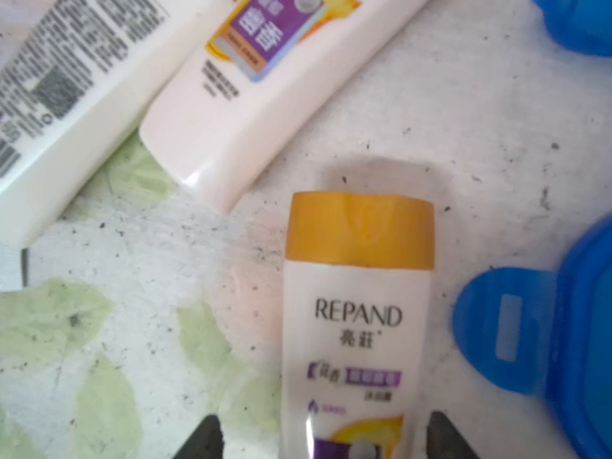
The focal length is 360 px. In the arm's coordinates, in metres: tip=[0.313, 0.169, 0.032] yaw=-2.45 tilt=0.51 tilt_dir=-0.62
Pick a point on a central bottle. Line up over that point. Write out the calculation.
Central bottle: pixel (359, 323)
Where the gripper would land: (324, 429)
Error right in the picture ≈ 0.010 m
Error up in the picture ≈ 0.026 m
Picture right, in the arm's axes = (cos(yaw), sin(yaw)) = (cos(-2.45), sin(-2.45)) = (-0.770, -0.638)
Picture up, in the arm's axes = (-sin(yaw), cos(yaw)) = (0.638, -0.770)
Move = error right * picture right + error up * picture up = 0.010 * (-0.770, -0.638) + 0.026 * (0.638, -0.770) = (0.009, -0.026) m
Target = tip + move = (0.313, 0.169) + (0.009, -0.026) = (0.322, 0.143) m
Distance to move = sqrt(0.009^2 + (-0.026)^2) = 0.028 m
Lined up to begin with (within 0.02 m)? 0.028 >= 0.02, so no
